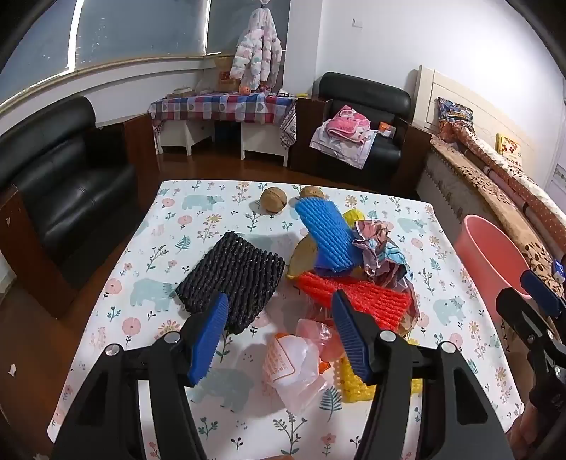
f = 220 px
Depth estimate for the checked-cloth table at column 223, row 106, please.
132.5 centimeters
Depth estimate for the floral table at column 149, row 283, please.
20.7 centimeters
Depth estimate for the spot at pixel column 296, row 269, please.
23.5 centimeters
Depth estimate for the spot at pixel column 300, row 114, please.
124.1 centimeters
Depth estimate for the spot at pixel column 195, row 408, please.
12.4 centimeters
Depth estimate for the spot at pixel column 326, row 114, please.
131.2 centimeters
